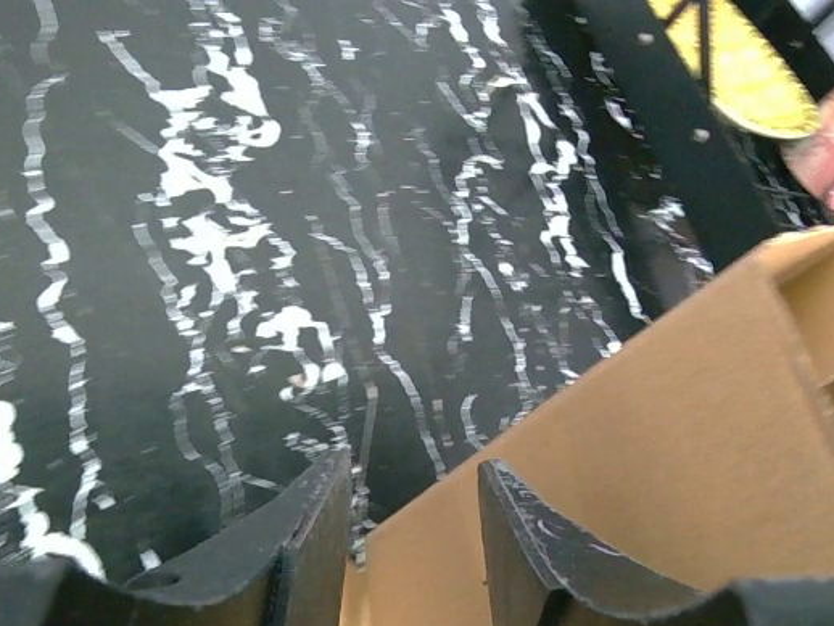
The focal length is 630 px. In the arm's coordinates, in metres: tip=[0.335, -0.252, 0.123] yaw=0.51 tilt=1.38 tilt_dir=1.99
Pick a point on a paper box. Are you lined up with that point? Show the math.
Paper box: pixel (754, 438)
Where the gripper would land if lowered vertically: (287, 566)
Gap right in the picture ≈ 0.043 m
Gap up in the picture ≈ -0.006 m (measured parallel to the ground, though from here the point appears above the landing spot)
Picture right, in the arm's axes = (cos(yaw), sin(yaw)) = (cos(0.51), sin(0.51)) = (0.873, 0.488)
Picture up, in the arm's axes = (-sin(yaw), cos(yaw)) = (-0.488, 0.873)
Move = gap right × picture right + gap up × picture up = 0.043 × (0.873, 0.488) + (-0.006) × (-0.488, 0.873) = (0.040, 0.016) m
Goal = tip + move = (0.335, -0.252) + (0.040, 0.016) = (0.375, -0.236) m
Length of the move = √(0.040² + 0.016²) = 0.043 m
Lined up (within 0.02 m)? 0.043 ≥ 0.02, so no
